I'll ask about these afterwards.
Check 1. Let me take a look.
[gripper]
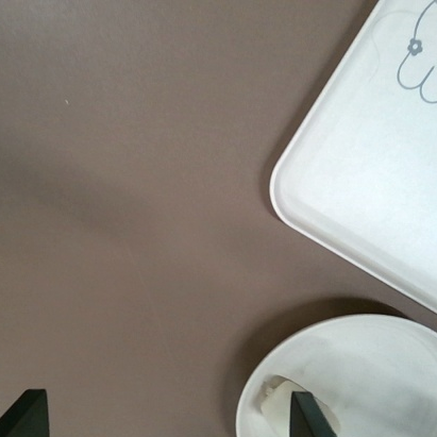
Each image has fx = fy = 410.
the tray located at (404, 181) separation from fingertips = 24.8cm
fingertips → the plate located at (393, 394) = 27.6cm
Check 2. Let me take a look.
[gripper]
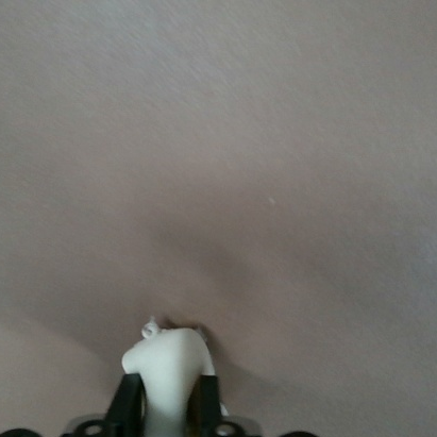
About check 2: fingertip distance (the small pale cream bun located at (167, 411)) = 2.4cm
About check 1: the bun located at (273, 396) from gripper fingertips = 21.2cm
